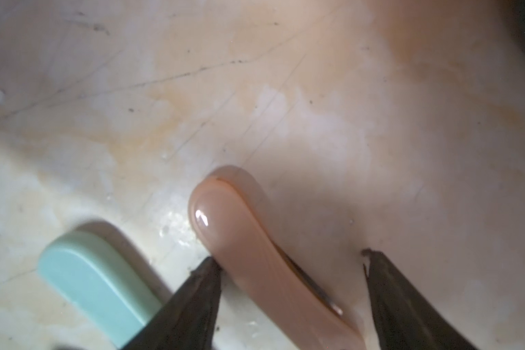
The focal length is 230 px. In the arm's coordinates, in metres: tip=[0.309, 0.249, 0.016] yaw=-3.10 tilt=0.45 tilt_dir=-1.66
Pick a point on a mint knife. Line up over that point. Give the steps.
Mint knife: at (93, 282)
Spot straight below the gripper: (290, 274)
Gap right in the image ≈ -0.079 m
Gap up in the image ≈ -0.002 m
Image right, in the arm's axes = (cos(yaw), sin(yaw)) = (cos(-3.10), sin(-3.10)) = (-0.999, -0.042)
Image up, in the arm's axes = (-sin(yaw), cos(yaw)) = (0.042, -0.999)
Move = gap right × image right + gap up × image up = -0.079 × (-0.999, -0.042) + (-0.002) × (0.042, -0.999) = (0.079, 0.005) m
Target = tip + move = (0.309, 0.249) + (0.079, 0.005) = (0.388, 0.254) m
Distance to move = √(0.079² + 0.005²) = 0.079 m
Lined up before moving (within 0.02 m)? 0.079 ≥ 0.02, so no
